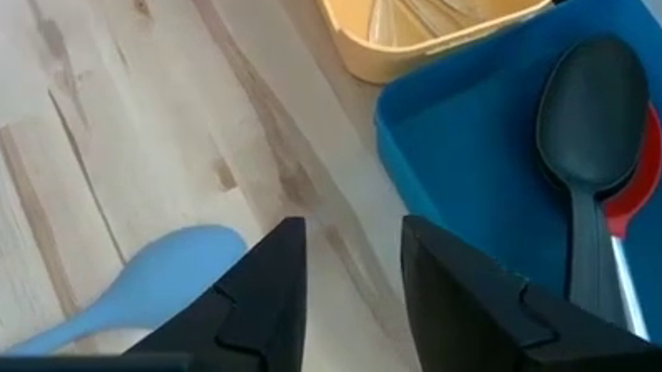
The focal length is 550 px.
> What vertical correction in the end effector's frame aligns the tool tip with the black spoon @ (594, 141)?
It's 55mm down.
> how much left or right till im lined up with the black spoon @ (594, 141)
It's 164mm to the right.
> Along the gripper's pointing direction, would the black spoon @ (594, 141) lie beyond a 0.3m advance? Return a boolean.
False
